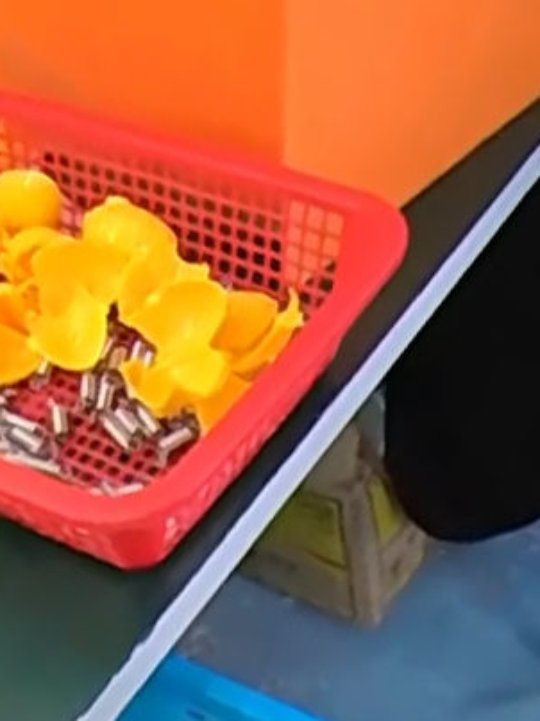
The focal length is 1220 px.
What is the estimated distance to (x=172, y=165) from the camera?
59.8 centimetres

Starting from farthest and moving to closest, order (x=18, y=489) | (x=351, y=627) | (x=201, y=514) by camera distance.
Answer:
(x=351, y=627) > (x=201, y=514) > (x=18, y=489)

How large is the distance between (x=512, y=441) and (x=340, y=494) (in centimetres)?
18.7

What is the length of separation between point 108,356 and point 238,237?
8.6cm

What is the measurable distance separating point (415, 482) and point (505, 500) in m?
0.094

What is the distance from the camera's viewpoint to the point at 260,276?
0.594m

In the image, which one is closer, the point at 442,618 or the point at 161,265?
the point at 161,265

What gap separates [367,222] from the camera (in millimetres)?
548

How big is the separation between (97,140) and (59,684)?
0.919ft

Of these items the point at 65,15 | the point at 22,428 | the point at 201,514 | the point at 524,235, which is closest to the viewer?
the point at 201,514

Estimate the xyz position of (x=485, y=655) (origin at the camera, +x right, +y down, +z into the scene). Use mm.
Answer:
(247, 336, 1372)

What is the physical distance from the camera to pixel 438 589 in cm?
146.5

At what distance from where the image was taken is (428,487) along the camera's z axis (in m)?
1.261

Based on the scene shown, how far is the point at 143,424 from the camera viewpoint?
535 millimetres

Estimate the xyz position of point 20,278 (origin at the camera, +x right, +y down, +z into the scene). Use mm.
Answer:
(-122, -40, 599)

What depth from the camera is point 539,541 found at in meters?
1.521

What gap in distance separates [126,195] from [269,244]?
8.4 centimetres

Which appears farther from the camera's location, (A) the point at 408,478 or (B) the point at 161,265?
(A) the point at 408,478

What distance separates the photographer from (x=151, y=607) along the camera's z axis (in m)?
0.486

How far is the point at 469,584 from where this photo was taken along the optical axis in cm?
147.3

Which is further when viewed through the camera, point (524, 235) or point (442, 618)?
point (442, 618)

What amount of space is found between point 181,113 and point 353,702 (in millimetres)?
876

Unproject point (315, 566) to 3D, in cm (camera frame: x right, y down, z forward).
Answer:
(5.1, 22.9, 134.5)
